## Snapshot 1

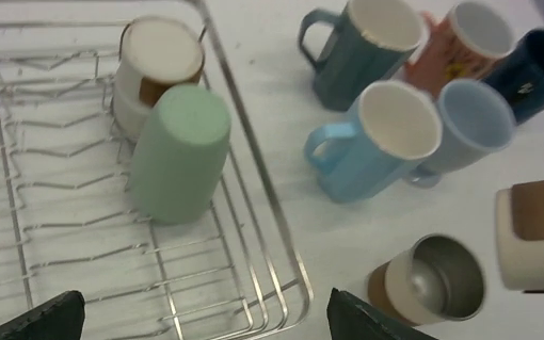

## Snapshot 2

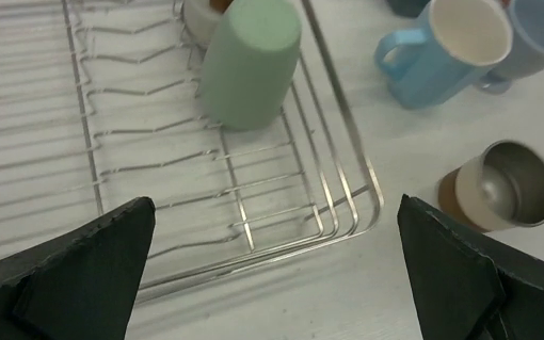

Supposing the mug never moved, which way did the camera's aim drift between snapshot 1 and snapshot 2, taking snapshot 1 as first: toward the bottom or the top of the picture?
the bottom
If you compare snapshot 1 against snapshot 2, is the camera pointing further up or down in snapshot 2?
down
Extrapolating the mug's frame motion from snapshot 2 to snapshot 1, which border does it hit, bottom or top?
bottom
